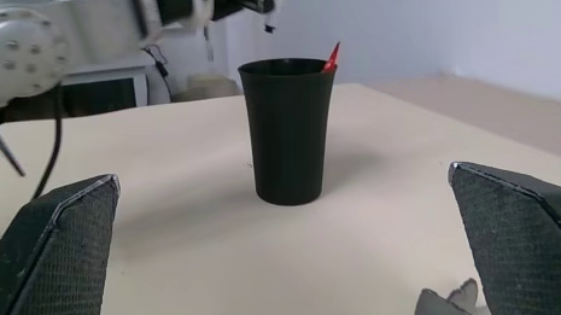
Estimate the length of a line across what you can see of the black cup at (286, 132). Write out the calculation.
Actual size ≈ 6.5 cm
Edges: (250, 132), (326, 132)
Size in the image = 326 − 250 = 76 px
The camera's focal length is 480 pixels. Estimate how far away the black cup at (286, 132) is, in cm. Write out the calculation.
Distance = focal length × actual size / size in the image = 480 × 6.5 / 76 = 41.1 cm
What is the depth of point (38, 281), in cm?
6.3
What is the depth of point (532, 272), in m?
0.074
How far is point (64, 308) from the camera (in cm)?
7.0
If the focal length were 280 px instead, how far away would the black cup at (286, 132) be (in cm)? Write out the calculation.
Distance = focal length × actual size / size in the image = 280 × 6.5 / 76 = 23.9 cm
